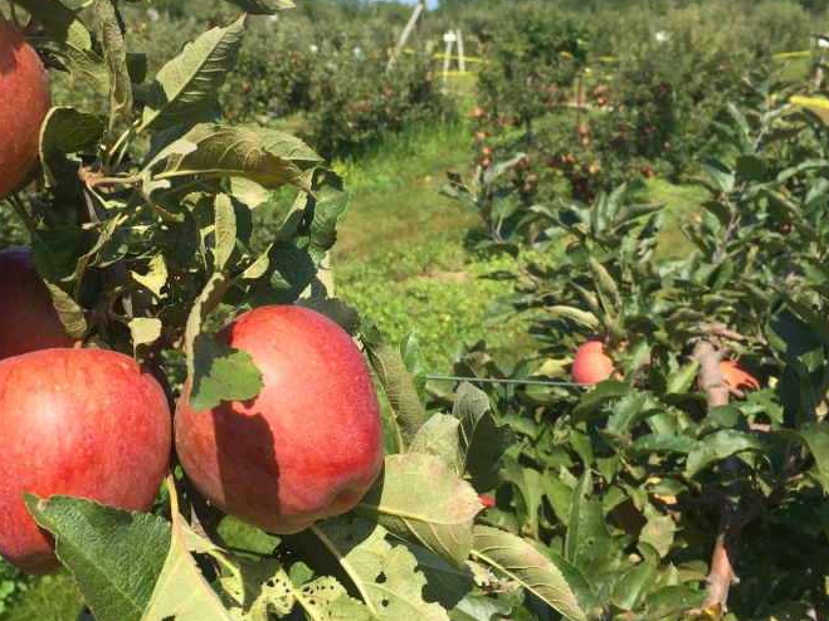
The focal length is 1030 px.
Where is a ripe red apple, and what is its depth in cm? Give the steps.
Pixel: (287, 425)
Edges: (255, 524), (322, 314)
Size in the image = √((322 − 255)² + (524 − 314)²) = 220 px
Real size ≈ 7.9 cm
Distance from the camera = focal length × real size / size in the image = 1030 × 7.9 / 220 = 37.0 cm
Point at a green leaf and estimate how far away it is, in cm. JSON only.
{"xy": [108, 35], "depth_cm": 34.3}
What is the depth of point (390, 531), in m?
0.416
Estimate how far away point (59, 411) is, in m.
0.344
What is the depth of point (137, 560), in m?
0.327
